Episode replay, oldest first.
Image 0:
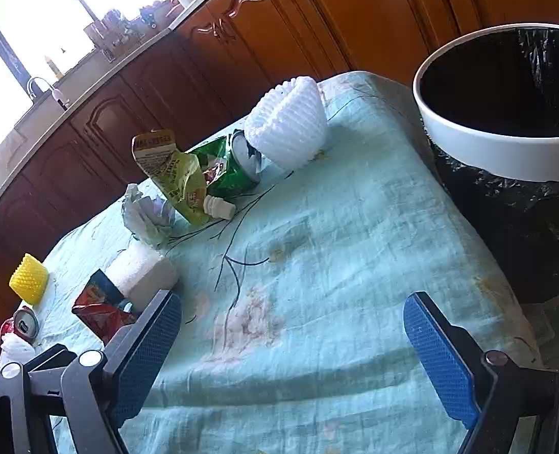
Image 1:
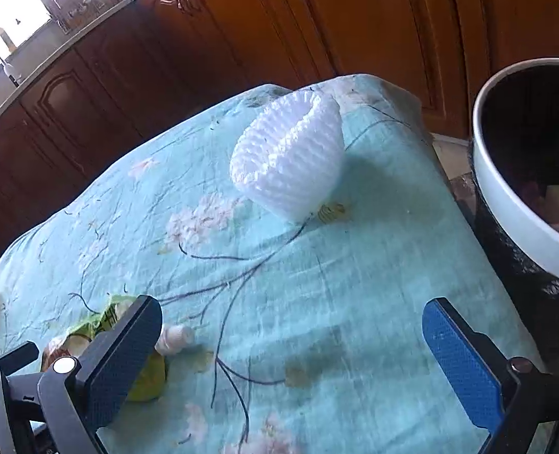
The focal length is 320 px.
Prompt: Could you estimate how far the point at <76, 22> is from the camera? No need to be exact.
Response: It's 1152 mm away.

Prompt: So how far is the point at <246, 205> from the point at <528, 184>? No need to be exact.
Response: My estimate is 249 mm.

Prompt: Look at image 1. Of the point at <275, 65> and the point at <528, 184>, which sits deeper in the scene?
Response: The farther one is the point at <275, 65>.

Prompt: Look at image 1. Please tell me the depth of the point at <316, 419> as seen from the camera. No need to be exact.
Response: Depth: 127 mm.

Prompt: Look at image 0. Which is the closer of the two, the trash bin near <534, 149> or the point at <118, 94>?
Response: The trash bin near <534, 149> is nearer.

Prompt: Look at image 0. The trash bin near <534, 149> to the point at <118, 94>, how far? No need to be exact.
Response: ~1616 mm

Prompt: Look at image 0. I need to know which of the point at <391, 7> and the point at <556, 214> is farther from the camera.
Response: The point at <391, 7> is deeper.

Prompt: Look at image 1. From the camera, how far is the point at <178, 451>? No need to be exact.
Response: It's 140 mm away.

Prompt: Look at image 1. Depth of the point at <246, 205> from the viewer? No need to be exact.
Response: 237 mm, roughly.

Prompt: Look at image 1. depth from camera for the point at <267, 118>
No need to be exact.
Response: The camera is 191 mm from the point at <267, 118>.

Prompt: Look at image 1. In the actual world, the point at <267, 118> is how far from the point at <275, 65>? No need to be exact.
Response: 881 mm or so.

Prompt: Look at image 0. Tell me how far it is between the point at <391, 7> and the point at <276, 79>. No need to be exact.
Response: ~623 mm

